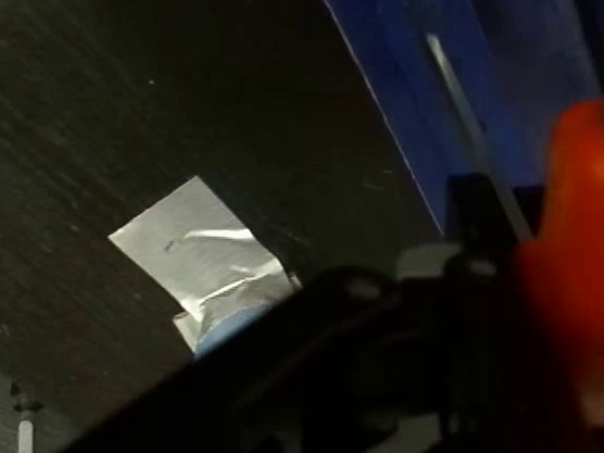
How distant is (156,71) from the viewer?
302 millimetres

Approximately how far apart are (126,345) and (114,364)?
0.043 feet

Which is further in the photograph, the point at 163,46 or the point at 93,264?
the point at 93,264

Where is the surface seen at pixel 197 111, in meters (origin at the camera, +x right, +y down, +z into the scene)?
(-0.040, -0.045, 0.313)

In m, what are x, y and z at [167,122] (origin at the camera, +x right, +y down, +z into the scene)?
(-0.052, -0.041, 0.315)

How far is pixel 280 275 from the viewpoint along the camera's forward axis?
1.175 feet

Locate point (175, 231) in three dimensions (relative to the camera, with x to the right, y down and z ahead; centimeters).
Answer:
(-5.3, 0.2, 34.4)

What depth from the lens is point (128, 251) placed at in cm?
34.7

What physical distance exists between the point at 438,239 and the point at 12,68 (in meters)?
0.188

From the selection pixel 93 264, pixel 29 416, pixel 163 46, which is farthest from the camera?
pixel 29 416

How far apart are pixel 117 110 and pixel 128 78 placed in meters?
0.014

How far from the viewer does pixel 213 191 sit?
1.097ft

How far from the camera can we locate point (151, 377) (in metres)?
0.389

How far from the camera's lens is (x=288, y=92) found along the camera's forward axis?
311 millimetres

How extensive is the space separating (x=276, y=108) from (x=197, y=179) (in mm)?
46

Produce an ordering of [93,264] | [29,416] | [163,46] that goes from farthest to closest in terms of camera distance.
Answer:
1. [29,416]
2. [93,264]
3. [163,46]

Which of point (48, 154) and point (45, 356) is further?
point (45, 356)

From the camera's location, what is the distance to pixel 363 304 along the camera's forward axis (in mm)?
120

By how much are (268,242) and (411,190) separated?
0.066 metres

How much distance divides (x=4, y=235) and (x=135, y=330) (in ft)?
0.235

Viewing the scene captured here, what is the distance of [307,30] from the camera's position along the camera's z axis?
297 millimetres

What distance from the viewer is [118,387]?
391 mm

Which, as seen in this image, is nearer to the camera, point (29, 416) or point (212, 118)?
point (212, 118)
